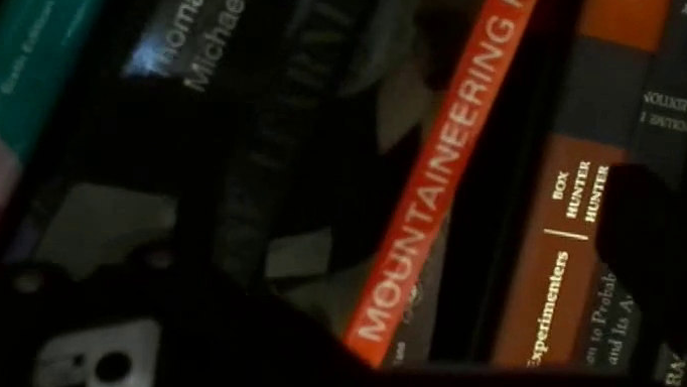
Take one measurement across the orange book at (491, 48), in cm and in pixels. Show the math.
Physical size ≈ 1.1 cm
Edges: (468, 39), (513, 58)
Size in the image = √((513 - 468)² + (58 - 39)²) = 49 px
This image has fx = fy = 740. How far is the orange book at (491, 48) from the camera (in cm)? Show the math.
Distance from the camera = focal length · physical size / size in the image = 740 · 1.1 / 49 = 16.6 cm
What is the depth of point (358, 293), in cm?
16.1
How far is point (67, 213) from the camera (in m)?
0.17
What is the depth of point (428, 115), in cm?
16.2
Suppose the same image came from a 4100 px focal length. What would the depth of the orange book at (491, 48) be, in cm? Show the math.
Distance from the camera = focal length · physical size / size in the image = 4100 · 1.1 / 49 = 92.0 cm
